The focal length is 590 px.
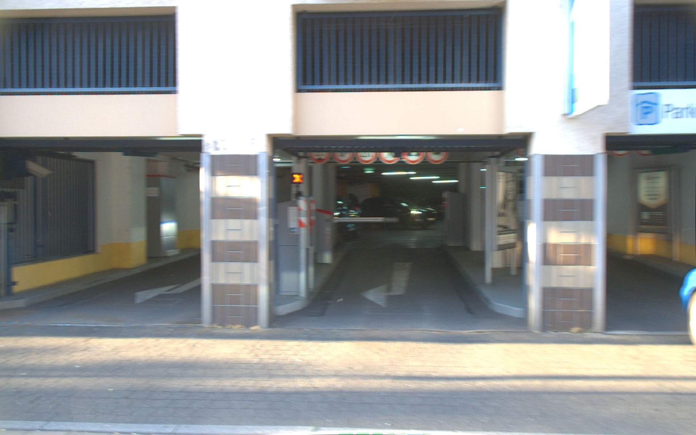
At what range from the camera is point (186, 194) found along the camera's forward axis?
53.9 ft

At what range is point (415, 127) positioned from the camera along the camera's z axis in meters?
7.11

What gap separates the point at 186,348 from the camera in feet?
20.9

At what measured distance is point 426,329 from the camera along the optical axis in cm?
704

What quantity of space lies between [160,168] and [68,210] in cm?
277

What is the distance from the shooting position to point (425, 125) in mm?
7139

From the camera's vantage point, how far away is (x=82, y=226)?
11073 millimetres

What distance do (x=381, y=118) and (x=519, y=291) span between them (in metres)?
3.62

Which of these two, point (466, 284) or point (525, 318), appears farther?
point (466, 284)

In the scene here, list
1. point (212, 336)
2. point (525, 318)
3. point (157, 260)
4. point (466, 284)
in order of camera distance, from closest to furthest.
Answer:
point (212, 336) → point (525, 318) → point (466, 284) → point (157, 260)

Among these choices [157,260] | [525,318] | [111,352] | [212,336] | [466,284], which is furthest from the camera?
[157,260]

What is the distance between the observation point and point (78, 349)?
628 centimetres

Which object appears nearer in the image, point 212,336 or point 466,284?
point 212,336

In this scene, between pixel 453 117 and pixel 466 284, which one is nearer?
pixel 453 117

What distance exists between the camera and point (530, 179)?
23.4 ft

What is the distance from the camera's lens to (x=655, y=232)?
13183mm

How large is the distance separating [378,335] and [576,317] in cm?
234

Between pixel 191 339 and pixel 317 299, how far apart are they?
2725 mm

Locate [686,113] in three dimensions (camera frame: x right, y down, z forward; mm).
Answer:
(3937, -1139, 6932)

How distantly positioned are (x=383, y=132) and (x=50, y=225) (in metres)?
6.39

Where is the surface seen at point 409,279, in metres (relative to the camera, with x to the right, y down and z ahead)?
(1.05, 1.18, 11.11)

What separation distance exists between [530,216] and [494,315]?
1.50 m

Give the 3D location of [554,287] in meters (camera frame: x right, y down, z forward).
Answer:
(2.36, 0.82, 6.89)
